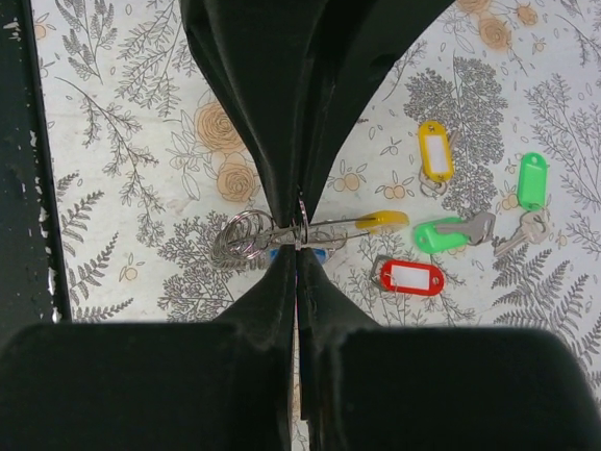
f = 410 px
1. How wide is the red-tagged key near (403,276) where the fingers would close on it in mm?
roughly 21 millimeters
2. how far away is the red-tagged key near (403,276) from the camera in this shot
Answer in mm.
roughly 285 millimeters
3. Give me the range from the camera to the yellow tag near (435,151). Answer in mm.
roughly 303 millimeters
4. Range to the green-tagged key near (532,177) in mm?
roughly 318 millimeters
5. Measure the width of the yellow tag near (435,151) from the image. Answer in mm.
roughly 22 millimeters
